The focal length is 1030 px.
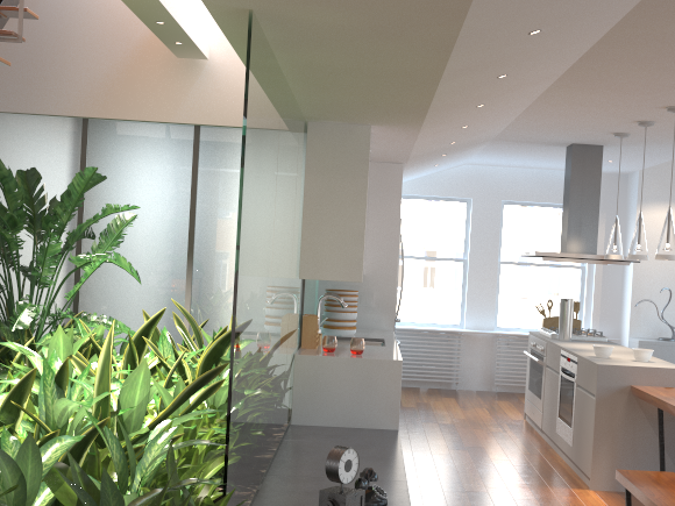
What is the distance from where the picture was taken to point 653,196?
10904mm

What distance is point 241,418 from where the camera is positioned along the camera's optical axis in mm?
3871

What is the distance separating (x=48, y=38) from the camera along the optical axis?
7.10m

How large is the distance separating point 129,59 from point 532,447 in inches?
166

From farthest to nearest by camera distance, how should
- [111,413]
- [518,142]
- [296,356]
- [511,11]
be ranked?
[518,142] → [296,356] → [111,413] → [511,11]

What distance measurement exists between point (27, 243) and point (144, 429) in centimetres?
381

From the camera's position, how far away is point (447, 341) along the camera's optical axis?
37.8 ft

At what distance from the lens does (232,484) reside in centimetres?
370

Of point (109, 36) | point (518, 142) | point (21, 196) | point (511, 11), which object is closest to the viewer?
point (511, 11)

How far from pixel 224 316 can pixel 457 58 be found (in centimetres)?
343

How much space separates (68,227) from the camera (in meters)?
7.18

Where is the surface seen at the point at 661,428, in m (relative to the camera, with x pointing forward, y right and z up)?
(6.35, 2.04, -1.11)

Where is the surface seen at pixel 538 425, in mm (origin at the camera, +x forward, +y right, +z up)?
(8718, 1720, -1477)

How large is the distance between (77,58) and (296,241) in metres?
2.13

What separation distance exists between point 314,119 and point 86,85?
5.68 ft

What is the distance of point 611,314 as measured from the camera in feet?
37.3

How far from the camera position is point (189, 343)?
6.86 metres

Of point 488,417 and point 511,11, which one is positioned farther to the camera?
point 488,417

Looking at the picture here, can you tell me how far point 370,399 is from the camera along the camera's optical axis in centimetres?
645

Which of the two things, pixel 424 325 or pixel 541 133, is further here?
pixel 424 325

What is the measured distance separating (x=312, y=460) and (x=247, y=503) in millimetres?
1183

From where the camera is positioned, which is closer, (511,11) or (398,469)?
(511,11)

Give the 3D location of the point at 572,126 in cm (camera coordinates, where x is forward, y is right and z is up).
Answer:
(776, 178, 96)
